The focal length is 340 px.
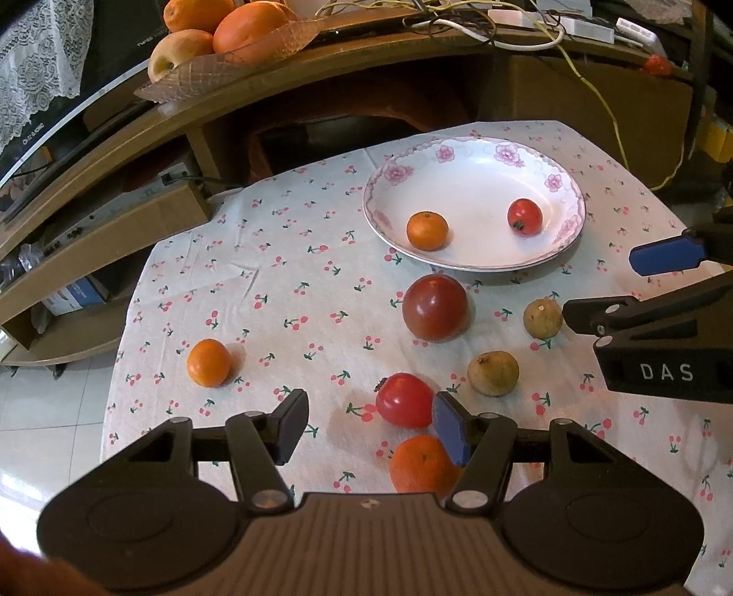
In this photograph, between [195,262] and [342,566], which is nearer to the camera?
[342,566]

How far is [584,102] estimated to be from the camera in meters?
0.341

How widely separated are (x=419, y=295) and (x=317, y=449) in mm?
108

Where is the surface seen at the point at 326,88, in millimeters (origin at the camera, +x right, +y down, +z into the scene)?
(-59, -321, 397)

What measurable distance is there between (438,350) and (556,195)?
17.3 cm

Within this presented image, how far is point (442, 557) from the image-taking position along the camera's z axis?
0.044m

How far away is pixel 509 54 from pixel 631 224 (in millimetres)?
268

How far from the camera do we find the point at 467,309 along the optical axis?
0.661 ft

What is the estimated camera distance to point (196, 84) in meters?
0.251

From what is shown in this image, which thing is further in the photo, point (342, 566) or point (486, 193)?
point (486, 193)

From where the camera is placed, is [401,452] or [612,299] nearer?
[612,299]

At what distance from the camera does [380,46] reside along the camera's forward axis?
0.910 ft

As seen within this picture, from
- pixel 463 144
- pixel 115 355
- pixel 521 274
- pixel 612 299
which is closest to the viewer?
pixel 612 299

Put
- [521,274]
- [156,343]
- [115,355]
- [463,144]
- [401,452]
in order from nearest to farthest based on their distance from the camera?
[401,452]
[521,274]
[156,343]
[463,144]
[115,355]

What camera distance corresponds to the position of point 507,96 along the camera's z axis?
14.42 inches

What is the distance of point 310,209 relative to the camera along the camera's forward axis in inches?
12.73

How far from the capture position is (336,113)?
380 mm

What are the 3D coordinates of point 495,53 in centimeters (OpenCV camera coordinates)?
(17.1, -35.6, 33.3)

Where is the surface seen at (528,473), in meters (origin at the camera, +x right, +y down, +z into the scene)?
(0.085, 0.083, 0.154)

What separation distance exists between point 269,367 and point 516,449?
0.179 meters

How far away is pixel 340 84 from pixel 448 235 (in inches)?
12.46

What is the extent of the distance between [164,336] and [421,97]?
45.4cm

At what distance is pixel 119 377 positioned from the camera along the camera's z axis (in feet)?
0.792
